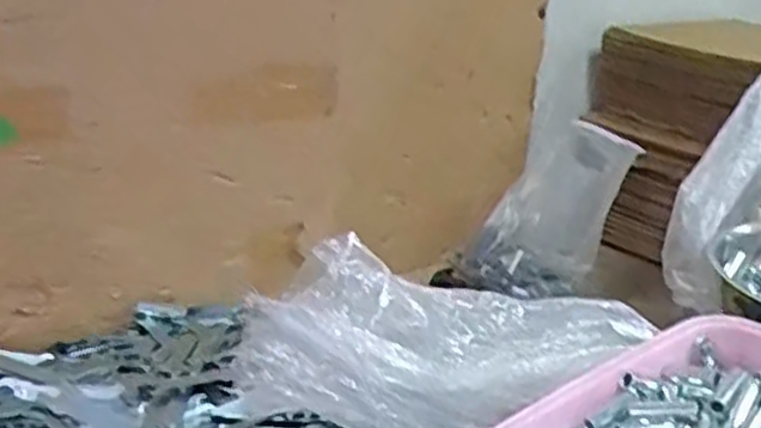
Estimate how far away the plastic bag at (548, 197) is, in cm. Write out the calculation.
Endpoints: (618, 136), (500, 292)
Real size ≈ 25.9 cm
Apparent size = sqrt((618 - 500)^2 + (292 - 136)^2) = 196 px
Focal length ≈ 860 px
Distance = focal length * real size / apparent size = 860 * 25.9 / 196 = 113.6 cm
